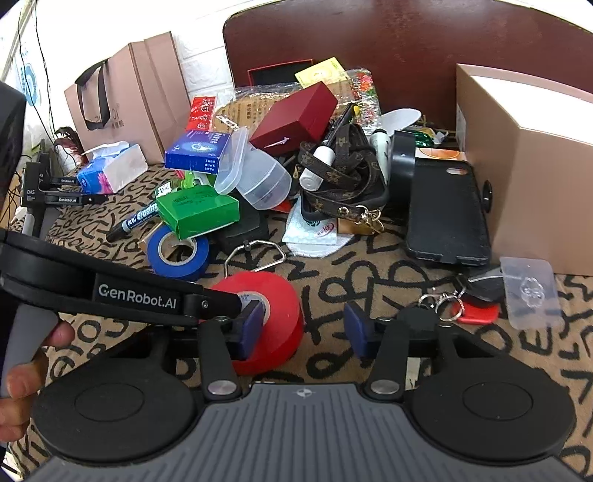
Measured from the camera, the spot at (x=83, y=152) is 563 millimetres away.
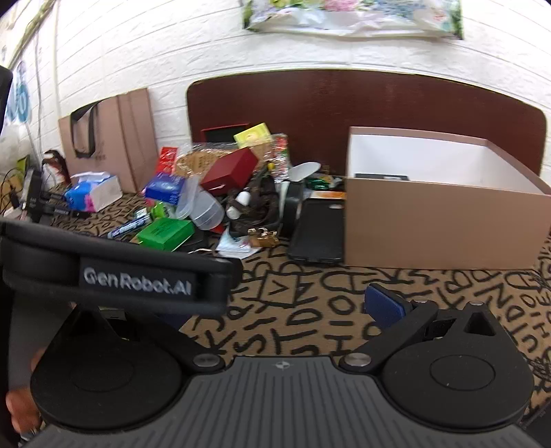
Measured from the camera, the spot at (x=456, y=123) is 402 millimetres away.
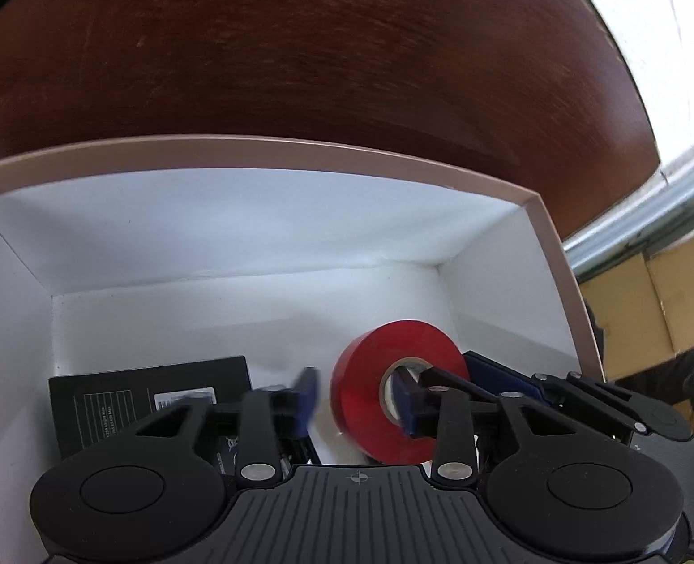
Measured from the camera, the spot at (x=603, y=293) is 859 millimetres away.
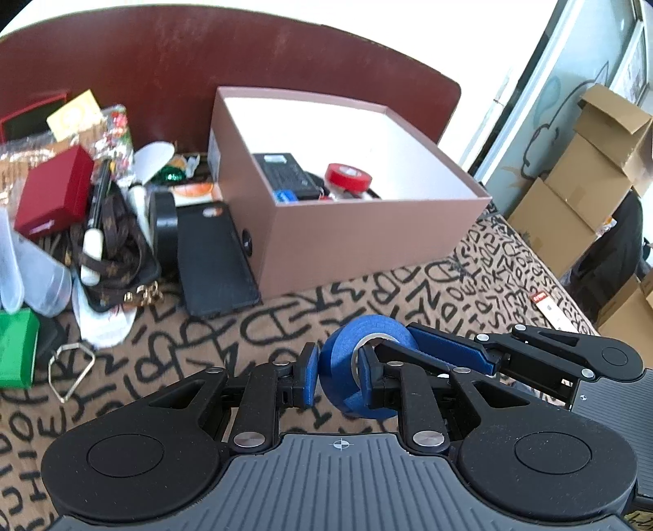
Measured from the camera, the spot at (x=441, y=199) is 293 millimetres away.
